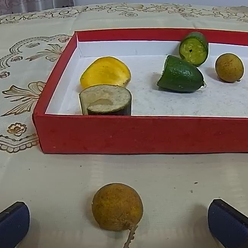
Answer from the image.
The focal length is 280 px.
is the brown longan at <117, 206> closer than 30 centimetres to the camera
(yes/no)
yes
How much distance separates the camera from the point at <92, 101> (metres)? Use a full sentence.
Along the camera's viewing axis, the point at <92, 101> is 0.191 metres out.
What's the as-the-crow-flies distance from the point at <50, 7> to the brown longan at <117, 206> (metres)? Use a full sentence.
The brown longan at <117, 206> lies at a distance from the point at <50, 7> of about 1.292 metres.
